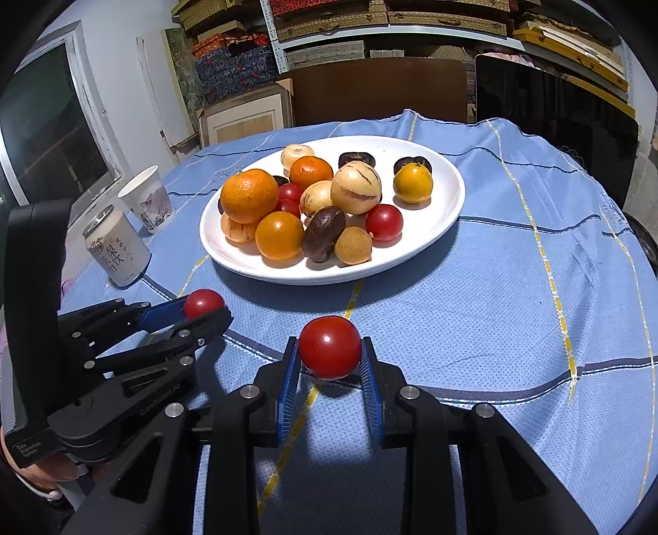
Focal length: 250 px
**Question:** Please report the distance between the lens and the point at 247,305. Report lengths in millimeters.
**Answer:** 186 mm

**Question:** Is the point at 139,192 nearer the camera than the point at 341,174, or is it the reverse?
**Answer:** The point at 341,174

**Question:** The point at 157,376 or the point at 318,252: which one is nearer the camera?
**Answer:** The point at 157,376

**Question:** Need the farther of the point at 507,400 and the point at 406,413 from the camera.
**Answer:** The point at 507,400

